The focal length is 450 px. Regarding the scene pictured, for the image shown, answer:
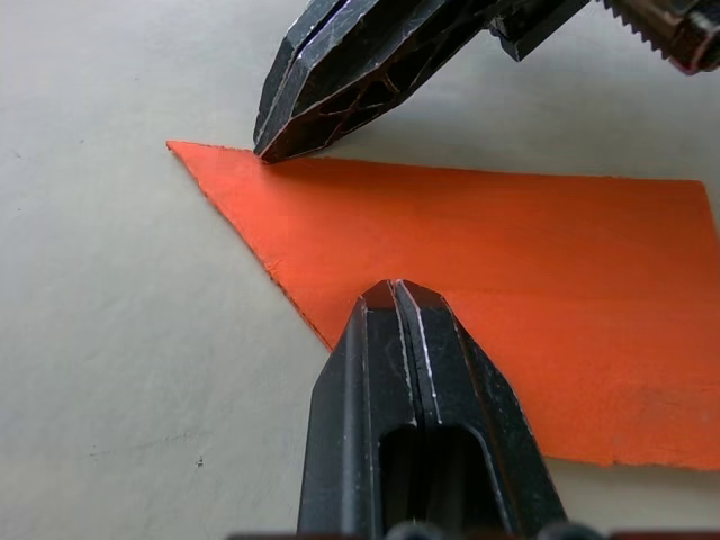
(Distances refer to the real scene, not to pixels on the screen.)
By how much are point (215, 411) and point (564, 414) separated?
0.069 m

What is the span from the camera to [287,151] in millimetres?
116

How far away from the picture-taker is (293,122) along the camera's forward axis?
0.105 metres

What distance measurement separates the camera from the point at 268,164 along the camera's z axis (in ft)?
0.384

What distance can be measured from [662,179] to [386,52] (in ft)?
0.286

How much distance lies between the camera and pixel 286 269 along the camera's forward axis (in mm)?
102

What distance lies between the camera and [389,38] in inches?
3.76

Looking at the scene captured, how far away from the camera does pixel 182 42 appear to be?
0.150 metres

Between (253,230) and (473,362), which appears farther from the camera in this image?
(253,230)

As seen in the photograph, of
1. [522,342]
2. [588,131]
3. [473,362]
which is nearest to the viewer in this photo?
[473,362]

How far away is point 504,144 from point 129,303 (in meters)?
0.108

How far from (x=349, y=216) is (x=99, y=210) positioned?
0.064m

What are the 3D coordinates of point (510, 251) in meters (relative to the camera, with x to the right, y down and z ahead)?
(0.036, -0.004, 0.106)

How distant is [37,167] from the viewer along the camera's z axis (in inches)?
4.70

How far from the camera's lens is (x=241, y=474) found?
0.083m

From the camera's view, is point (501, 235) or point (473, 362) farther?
point (501, 235)

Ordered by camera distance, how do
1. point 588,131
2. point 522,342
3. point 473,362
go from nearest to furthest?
point 473,362 < point 522,342 < point 588,131

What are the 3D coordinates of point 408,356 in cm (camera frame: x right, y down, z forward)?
(0.7, 1.3, 6.7)

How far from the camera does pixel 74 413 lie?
0.286 ft

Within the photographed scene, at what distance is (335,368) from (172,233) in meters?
0.064

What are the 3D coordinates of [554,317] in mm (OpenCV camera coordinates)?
(42, 11, 96)

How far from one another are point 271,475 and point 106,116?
113mm

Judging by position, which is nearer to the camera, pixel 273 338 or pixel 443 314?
pixel 443 314
